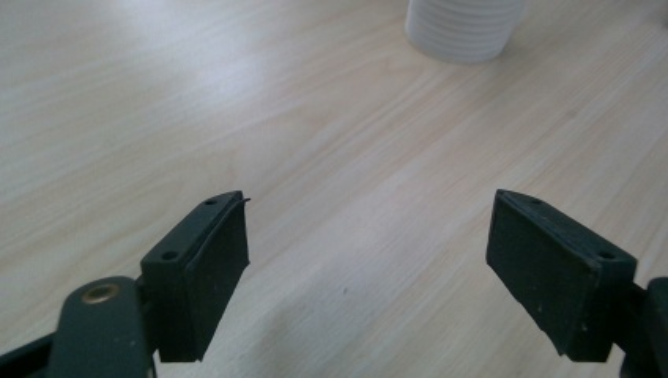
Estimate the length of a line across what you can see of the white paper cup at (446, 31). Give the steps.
Actual size ≈ 6.7 cm
Edges: (407, 31), (511, 31)
Size in the image = 511 − 407 = 104 px
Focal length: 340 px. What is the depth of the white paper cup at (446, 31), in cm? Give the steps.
Depth = focal length × actual size / size in the image = 340 × 6.7 / 104 = 21.9 cm
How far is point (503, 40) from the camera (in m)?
0.225
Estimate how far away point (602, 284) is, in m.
0.063
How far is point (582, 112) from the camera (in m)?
0.207
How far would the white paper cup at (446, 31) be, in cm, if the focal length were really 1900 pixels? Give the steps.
Depth = focal length × actual size / size in the image = 1900 × 6.7 / 104 = 122.4 cm
